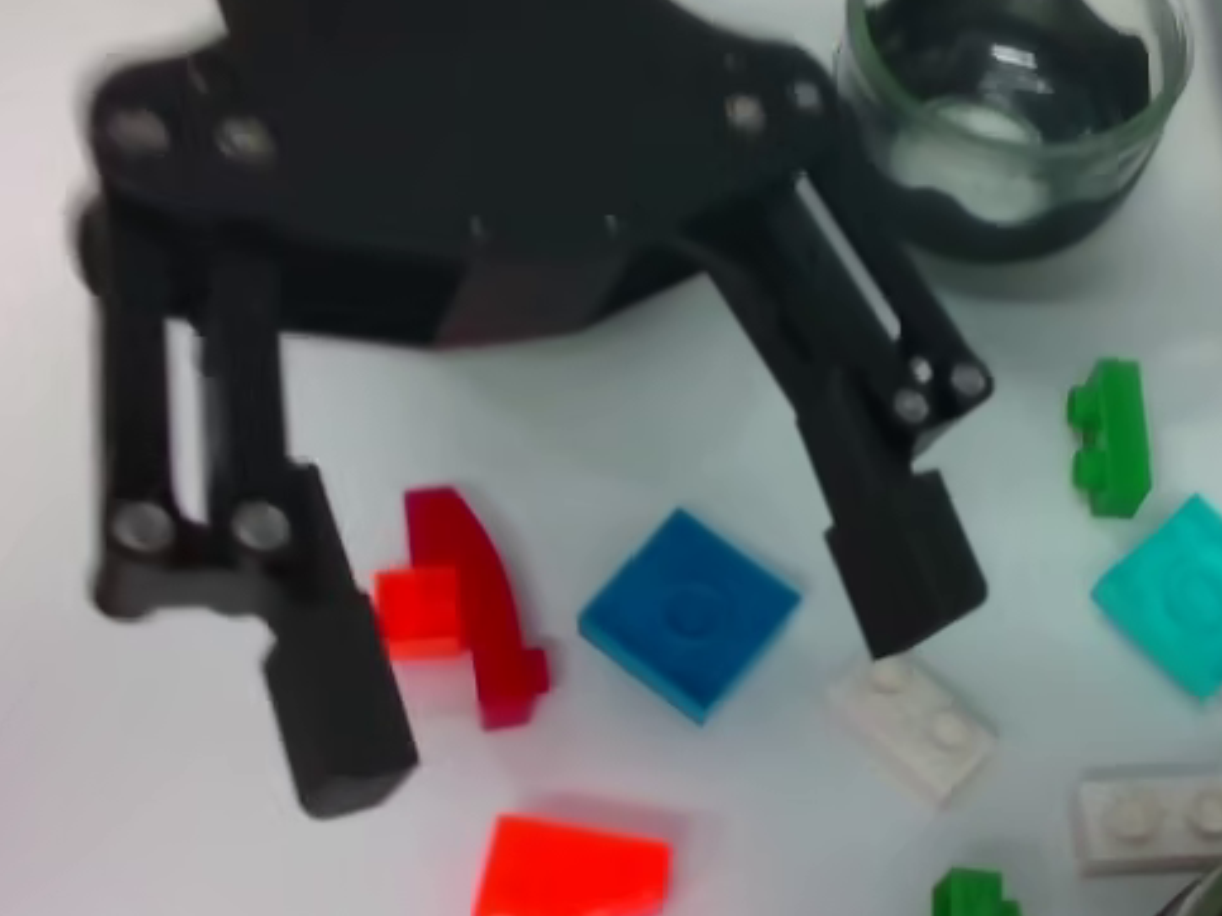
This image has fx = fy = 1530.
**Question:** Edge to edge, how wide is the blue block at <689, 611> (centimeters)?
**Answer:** ~3cm.

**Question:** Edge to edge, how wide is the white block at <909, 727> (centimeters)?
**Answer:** ~2cm.

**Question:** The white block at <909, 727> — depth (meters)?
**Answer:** ~0.30m.

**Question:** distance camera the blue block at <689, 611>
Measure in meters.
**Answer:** ~0.30m.

